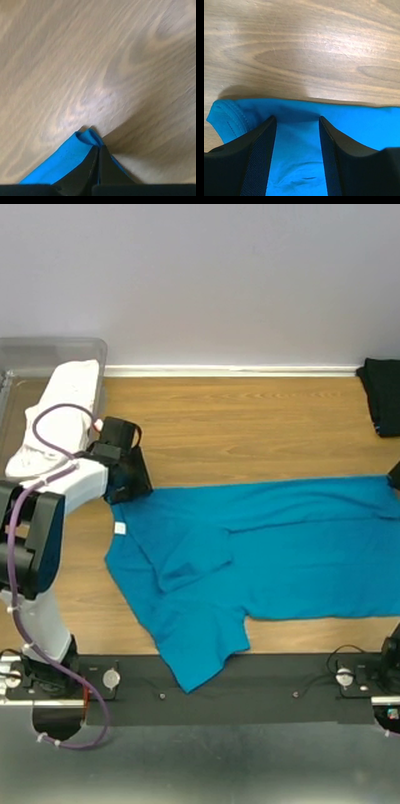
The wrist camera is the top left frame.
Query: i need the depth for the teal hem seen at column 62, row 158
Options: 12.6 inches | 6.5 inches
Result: 6.5 inches
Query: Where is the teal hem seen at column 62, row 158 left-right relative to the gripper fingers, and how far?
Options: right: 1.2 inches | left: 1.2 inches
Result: left: 1.2 inches
